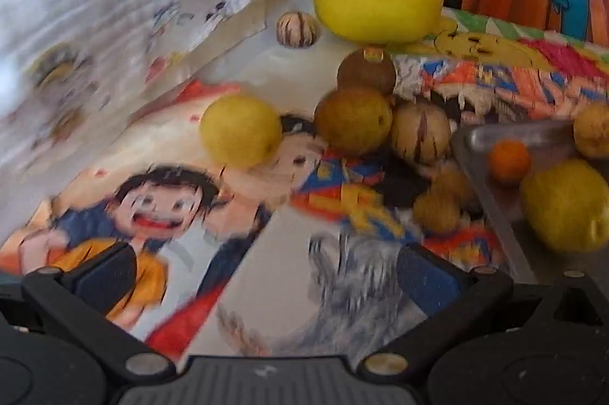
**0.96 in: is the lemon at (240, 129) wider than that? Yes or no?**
yes

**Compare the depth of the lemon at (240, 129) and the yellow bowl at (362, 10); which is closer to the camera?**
the lemon

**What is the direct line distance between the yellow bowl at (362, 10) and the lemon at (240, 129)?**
26.4 cm

